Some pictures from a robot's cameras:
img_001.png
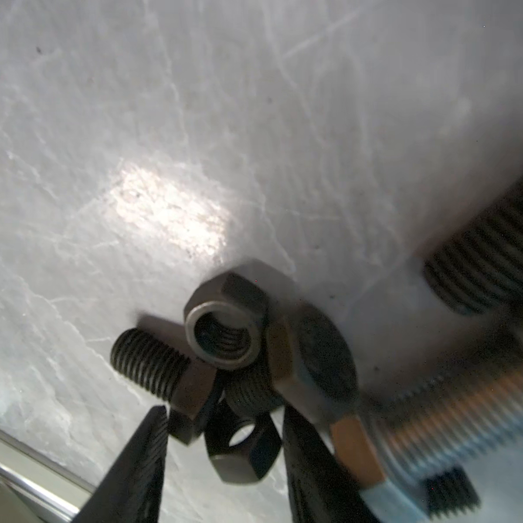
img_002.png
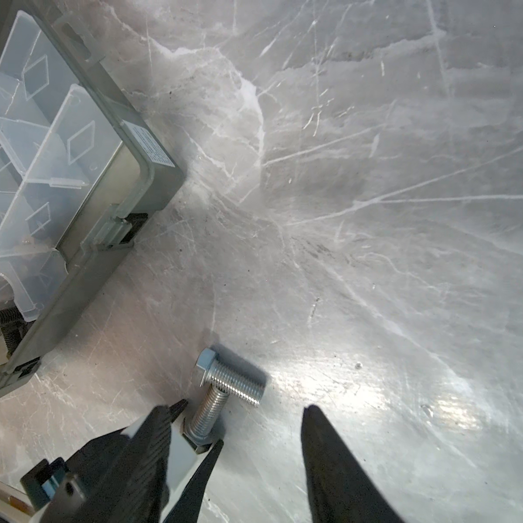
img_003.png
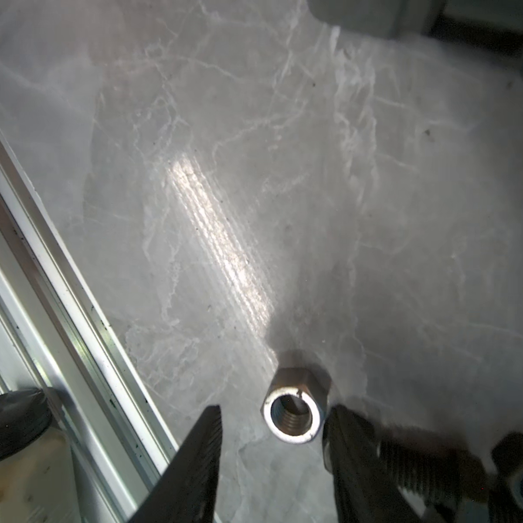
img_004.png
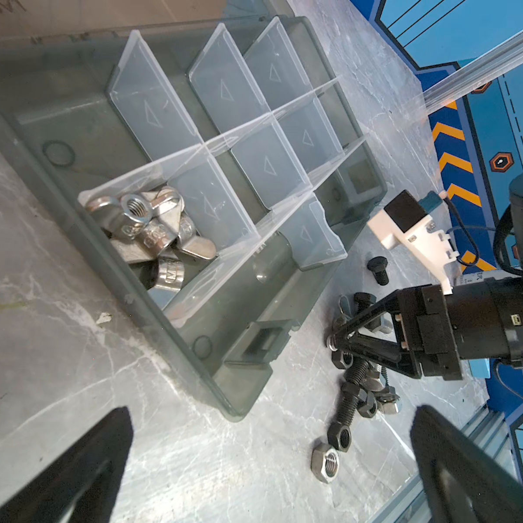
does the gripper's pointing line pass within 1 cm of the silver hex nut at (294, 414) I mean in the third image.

no

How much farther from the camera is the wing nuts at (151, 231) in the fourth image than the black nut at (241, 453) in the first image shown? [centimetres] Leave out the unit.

9.4

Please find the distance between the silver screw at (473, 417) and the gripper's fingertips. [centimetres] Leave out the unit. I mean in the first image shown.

6.5

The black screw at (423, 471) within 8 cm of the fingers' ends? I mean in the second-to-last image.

yes

